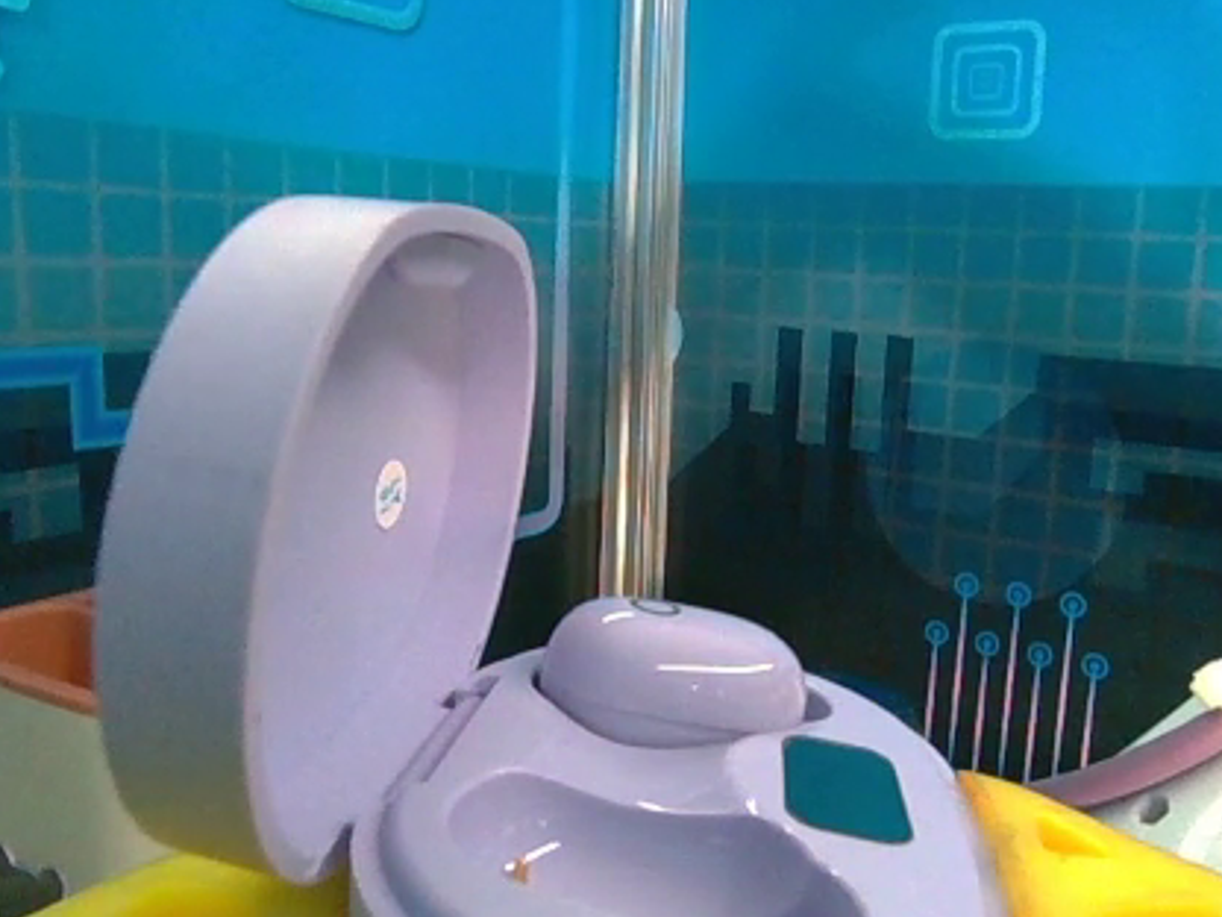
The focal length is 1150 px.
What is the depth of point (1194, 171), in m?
0.701
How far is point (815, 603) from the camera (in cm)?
87.3
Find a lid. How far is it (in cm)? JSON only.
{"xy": [389, 374], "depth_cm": 8.3}
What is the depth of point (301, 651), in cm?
7.1
